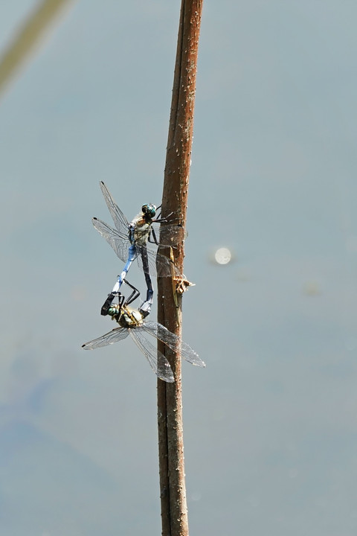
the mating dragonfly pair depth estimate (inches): 15
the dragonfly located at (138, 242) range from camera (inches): 16
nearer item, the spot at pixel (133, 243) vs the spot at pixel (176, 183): spot at pixel (176, 183)
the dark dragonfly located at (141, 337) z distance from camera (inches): 15
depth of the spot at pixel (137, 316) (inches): 15
